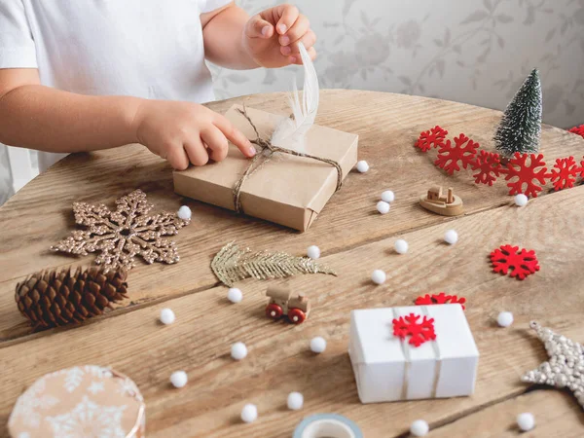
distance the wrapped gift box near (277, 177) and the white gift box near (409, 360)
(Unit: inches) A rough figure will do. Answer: roughly 10 in
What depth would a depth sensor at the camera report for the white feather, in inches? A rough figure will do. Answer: roughly 41 in
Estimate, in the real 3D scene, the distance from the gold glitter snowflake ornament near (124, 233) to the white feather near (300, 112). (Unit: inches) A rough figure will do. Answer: roughly 8 in
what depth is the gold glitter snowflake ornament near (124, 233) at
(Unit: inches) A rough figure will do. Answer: roughly 38 in
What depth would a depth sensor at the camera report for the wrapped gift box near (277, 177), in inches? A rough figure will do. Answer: roughly 39 in
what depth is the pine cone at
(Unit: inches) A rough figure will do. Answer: roughly 34 in
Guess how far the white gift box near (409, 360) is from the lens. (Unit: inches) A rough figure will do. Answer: roughly 31 in
